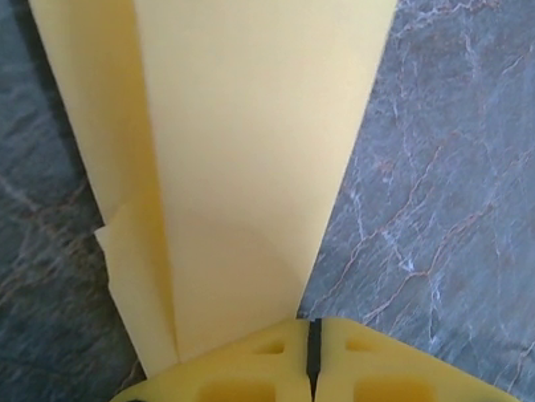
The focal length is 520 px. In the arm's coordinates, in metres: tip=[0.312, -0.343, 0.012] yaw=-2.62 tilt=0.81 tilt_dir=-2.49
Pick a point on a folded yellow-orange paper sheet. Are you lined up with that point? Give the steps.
Folded yellow-orange paper sheet: pixel (258, 73)
Going straight down, the gripper lands at: (306, 342)
Gap right in the picture ≈ -0.008 m
Gap up in the picture ≈ 0.051 m
Picture right, in the arm's axes = (cos(yaw), sin(yaw)) = (cos(-2.62), sin(-2.62)) = (-0.867, -0.498)
Picture up, in the arm's axes = (-sin(yaw), cos(yaw)) = (0.498, -0.867)
Move = gap right * picture right + gap up * picture up = -0.008 * (-0.867, -0.498) + 0.051 * (0.498, -0.867) = (0.032, -0.040) m
Target = tip + move = (0.312, -0.343) + (0.032, -0.040) = (0.344, -0.383) m
Length of the move = sqrt(0.032^2 + (-0.040)^2) = 0.051 m
Lined up (within 0.02 m)? 0.051 >= 0.02, so no
